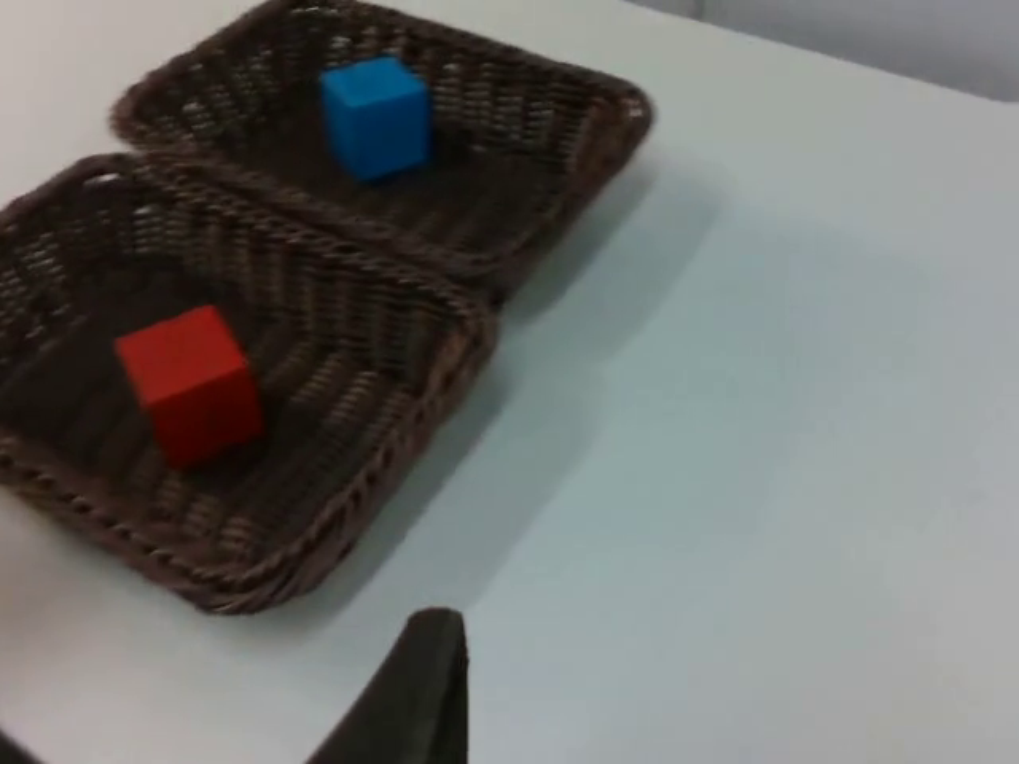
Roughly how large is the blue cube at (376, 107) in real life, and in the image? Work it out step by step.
Actual span ≈ 7.0 cm
Opposite edges: (367, 61), (390, 175)
Span in the image = √((390 - 367)² + (175 - 61)²) = 116 px
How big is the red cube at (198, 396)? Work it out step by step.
Actual span ≈ 6.7 cm
Opposite edges: (165, 321), (223, 449)
Span in the image = √((223 - 165)² + (449 - 321)²) = 141 px
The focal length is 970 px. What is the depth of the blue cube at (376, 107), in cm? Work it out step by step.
Distance from the camera = focal length × actual span / span in the image = 970 × 7.0 / 116 = 58.5 cm
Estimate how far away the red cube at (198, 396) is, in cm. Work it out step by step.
Distance from the camera = focal length × actual span / span in the image = 970 × 6.7 / 141 = 46.1 cm
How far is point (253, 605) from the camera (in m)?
0.38
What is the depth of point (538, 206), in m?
0.59
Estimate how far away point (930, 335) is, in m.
0.54
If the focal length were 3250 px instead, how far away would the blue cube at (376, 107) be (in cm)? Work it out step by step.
Distance from the camera = focal length × actual span / span in the image = 3250 × 7.0 / 116 = 196.1 cm
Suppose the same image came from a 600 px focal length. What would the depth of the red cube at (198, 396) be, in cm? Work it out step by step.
Distance from the camera = focal length × actual span / span in the image = 600 × 6.7 / 141 = 28.5 cm
